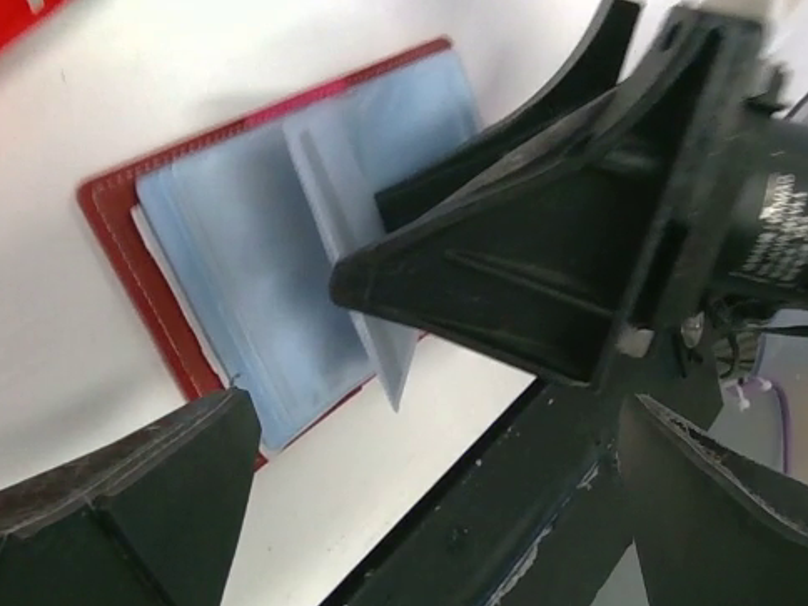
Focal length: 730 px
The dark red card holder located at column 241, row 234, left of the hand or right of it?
Hmm, left.
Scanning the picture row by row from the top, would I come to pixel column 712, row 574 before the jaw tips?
No.
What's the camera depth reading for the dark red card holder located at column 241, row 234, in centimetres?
22.6 cm from the camera.
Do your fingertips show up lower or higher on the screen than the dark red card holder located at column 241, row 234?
The fingertips are lower in the picture.
